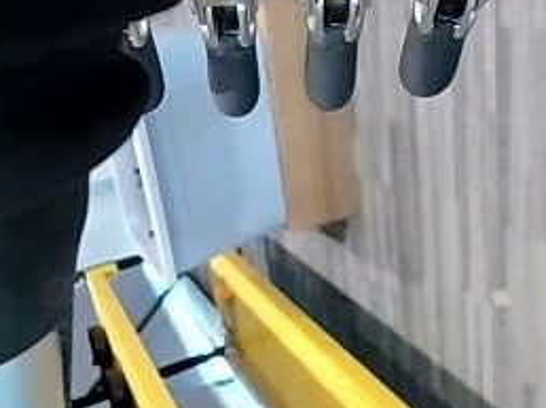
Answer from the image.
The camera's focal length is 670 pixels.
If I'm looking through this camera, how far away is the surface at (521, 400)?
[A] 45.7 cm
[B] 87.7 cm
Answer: [B] 87.7 cm
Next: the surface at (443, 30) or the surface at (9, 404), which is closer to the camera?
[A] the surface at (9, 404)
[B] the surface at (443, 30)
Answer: [A] the surface at (9, 404)
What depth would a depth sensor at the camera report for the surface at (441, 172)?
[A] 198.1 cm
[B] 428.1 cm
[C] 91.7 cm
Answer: [C] 91.7 cm
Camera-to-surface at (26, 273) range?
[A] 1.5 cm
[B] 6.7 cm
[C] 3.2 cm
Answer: [B] 6.7 cm
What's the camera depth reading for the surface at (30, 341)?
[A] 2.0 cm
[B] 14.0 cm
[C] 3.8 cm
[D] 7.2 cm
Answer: [D] 7.2 cm
